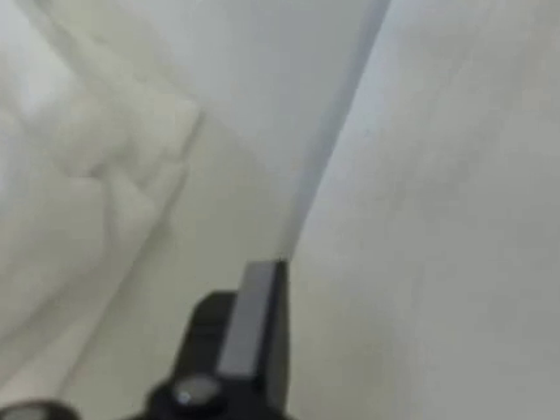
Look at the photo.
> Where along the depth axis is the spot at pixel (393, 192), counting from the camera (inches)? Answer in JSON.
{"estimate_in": 10.2}
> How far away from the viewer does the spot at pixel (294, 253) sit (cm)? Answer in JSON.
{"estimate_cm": 26.4}
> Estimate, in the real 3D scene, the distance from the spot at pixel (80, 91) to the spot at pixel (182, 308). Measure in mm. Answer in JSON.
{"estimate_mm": 85}
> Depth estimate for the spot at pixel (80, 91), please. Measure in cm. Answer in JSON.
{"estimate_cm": 20.5}
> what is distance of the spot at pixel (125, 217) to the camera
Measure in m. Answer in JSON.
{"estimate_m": 0.236}
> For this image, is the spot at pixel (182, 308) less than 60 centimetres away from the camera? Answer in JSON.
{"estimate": true}
